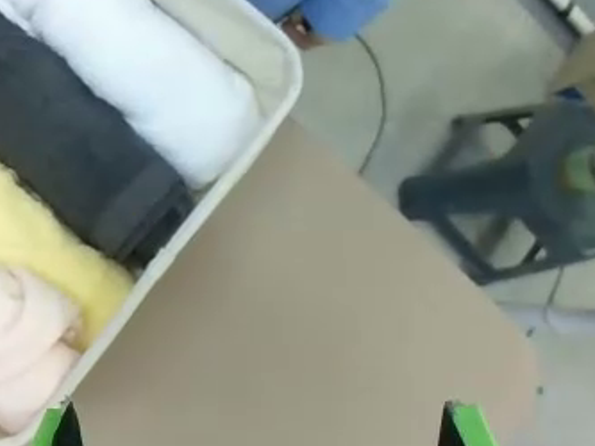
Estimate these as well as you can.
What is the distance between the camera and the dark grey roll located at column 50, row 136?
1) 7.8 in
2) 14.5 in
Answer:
2
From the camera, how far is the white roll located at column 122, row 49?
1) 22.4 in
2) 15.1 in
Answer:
2
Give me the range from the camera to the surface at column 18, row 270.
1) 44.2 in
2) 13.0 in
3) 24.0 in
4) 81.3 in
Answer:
2
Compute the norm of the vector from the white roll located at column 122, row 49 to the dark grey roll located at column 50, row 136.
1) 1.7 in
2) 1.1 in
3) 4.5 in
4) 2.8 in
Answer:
4
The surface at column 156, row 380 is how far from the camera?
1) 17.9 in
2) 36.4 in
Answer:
1
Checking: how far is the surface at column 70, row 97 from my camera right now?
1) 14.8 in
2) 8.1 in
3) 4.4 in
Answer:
1
